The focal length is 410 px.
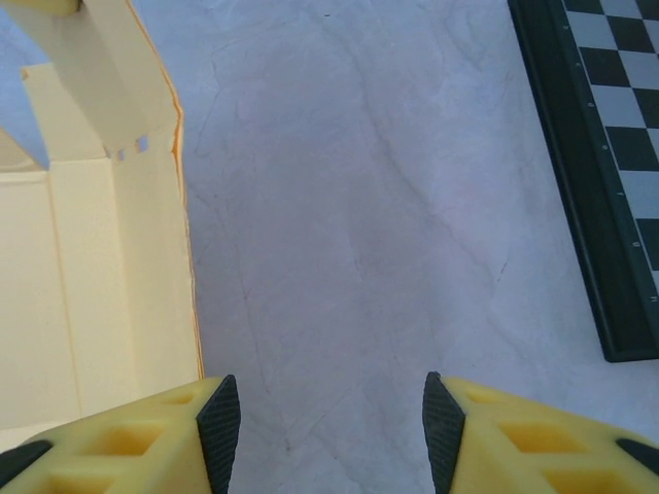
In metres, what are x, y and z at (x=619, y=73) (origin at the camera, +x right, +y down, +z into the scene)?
(0.249, -0.148, 0.339)

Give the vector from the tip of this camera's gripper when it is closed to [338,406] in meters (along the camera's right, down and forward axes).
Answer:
(0.007, 0.065, 0.162)

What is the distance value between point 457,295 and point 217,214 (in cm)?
18.1

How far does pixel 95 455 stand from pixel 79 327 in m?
0.182

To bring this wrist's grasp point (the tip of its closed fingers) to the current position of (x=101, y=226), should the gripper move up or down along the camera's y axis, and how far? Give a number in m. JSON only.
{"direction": "up", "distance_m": 0.046}

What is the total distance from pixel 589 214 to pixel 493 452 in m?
0.320

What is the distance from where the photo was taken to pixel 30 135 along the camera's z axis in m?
0.275

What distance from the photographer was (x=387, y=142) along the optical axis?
326mm

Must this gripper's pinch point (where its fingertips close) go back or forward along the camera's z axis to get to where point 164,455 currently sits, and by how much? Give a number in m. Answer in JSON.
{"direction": "back", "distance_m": 0.033}

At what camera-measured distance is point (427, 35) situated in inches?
14.61

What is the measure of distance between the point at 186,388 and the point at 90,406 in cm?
17.8

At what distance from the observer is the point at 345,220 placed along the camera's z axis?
0.974ft

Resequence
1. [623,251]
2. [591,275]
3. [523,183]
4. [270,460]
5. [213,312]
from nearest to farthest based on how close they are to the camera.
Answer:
1. [270,460]
2. [213,312]
3. [623,251]
4. [591,275]
5. [523,183]

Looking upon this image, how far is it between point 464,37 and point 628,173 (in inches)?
7.40

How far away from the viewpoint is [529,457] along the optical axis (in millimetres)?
58

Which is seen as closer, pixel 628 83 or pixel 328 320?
pixel 328 320

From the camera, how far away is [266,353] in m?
0.258

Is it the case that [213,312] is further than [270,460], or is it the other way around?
[213,312]

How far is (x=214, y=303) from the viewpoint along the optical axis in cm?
26.2

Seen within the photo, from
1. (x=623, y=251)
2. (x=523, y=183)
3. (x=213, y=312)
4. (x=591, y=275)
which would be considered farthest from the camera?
(x=523, y=183)

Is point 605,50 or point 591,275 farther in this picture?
point 605,50

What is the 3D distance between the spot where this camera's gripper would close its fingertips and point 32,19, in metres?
0.129

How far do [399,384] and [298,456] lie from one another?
0.078m

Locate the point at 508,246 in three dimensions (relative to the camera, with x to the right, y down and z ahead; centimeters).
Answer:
(14.3, -0.2, 31.4)

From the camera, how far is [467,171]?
0.330 metres

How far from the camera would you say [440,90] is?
353mm

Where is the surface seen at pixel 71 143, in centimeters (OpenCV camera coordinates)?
(-12.6, -5.2, 19.9)
